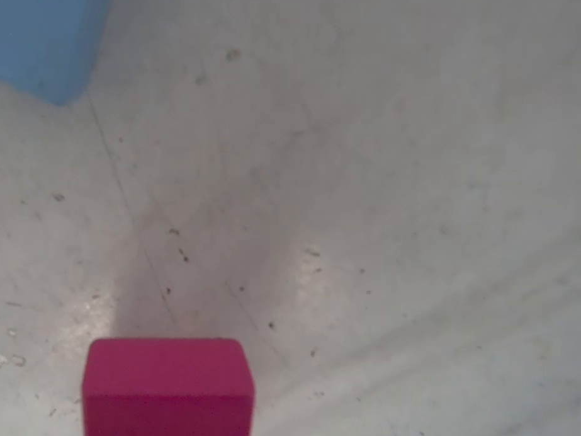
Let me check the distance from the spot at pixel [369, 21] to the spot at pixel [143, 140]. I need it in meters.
About 0.068m, straight-line.
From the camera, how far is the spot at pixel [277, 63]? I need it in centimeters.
About 12.6cm.
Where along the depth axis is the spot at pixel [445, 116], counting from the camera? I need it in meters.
Depth: 0.140m.
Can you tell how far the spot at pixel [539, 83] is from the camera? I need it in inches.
The depth is 5.6in.
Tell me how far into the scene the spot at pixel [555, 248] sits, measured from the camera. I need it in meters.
0.159m from the camera.
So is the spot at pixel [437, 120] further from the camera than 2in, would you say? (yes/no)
yes
